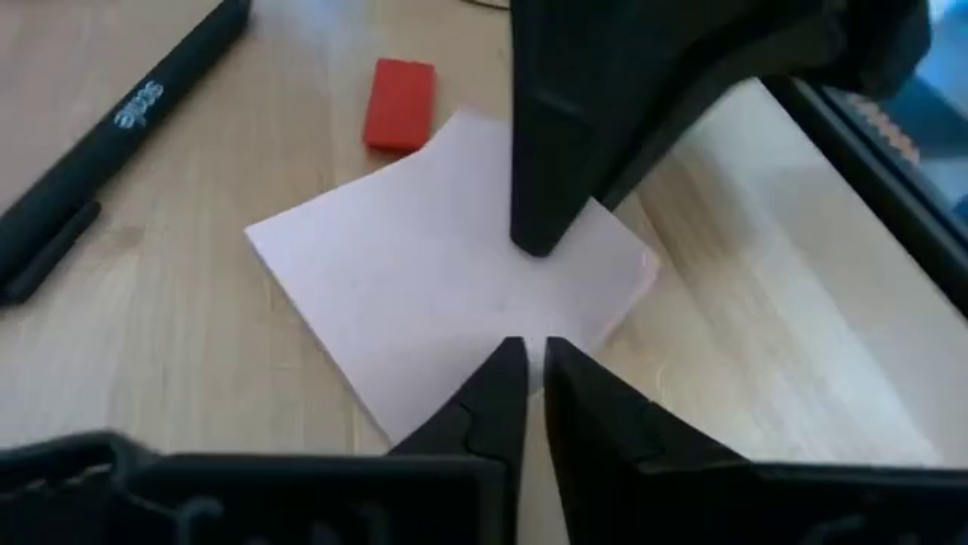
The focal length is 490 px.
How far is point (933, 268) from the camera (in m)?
0.163
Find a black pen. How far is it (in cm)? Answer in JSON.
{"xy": [123, 129], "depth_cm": 13.8}
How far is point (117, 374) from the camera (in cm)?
10.3
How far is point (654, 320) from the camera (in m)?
0.132
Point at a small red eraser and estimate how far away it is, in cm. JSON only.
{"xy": [403, 103], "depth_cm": 16.2}
